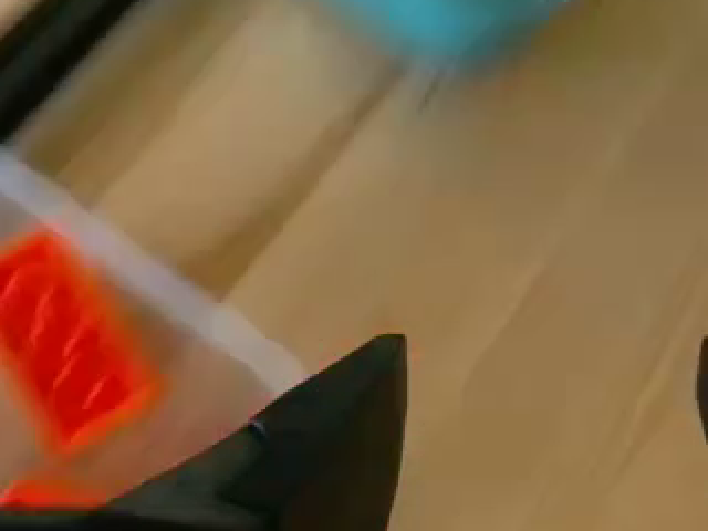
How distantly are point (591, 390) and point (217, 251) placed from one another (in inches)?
5.71

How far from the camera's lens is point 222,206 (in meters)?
0.273

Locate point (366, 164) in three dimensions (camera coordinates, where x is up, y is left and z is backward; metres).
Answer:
(0.038, -0.005, -0.274)

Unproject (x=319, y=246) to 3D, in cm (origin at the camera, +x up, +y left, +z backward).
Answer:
(0.7, 1.1, -26.9)

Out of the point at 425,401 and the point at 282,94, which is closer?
the point at 425,401

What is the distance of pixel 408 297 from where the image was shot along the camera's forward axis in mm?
265

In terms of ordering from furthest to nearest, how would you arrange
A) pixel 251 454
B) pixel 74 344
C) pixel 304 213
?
pixel 304 213 > pixel 74 344 > pixel 251 454

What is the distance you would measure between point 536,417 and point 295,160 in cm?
13.0

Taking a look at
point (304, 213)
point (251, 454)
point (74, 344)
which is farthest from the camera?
point (304, 213)

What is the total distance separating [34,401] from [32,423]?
0.024 metres

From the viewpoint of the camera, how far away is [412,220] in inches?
10.61

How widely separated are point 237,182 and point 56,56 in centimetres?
7.5

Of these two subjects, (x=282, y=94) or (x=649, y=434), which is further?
(x=282, y=94)

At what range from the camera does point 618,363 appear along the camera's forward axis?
25.8 cm

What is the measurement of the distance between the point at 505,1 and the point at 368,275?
0.356 feet

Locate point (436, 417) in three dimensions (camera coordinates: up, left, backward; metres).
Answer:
(-0.054, -0.030, -0.257)

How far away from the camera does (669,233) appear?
26.5 cm

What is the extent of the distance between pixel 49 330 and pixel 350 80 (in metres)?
0.134

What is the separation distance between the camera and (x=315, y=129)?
0.907ft

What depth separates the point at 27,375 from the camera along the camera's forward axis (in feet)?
0.797

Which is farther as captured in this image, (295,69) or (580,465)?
(295,69)

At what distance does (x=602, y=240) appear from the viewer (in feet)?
0.872

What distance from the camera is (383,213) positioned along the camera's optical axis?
0.887 ft
